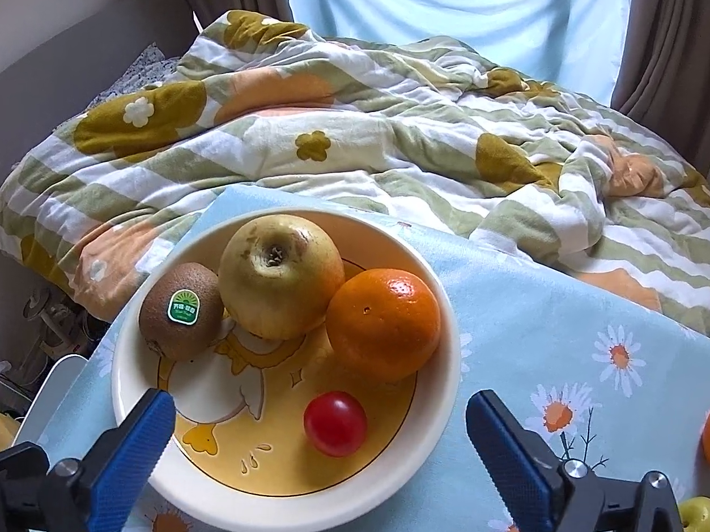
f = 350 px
- Is the width of the small red tomato near (335, 423) too great for fingers that open to 2 cm?
- Yep.
- Along the camera's axes, how far is it from the cream duck-print bowl near (436, 436) to the small red tomato near (335, 423) in each of left/right, up/down and forward/back?
- 4.5 cm to the left, 0.4 cm up and 1.4 cm forward.
